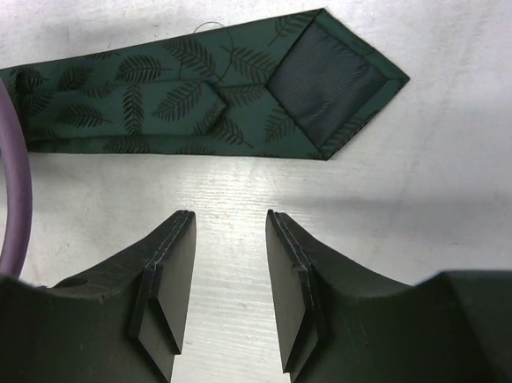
With the gripper as reference, the dark green leaf-printed fabric necktie at (286, 87) sits to the right.
Depth-wise, along the approach, the dark green leaf-printed fabric necktie at (286, 87) lies in front of the fingers by 8 cm.
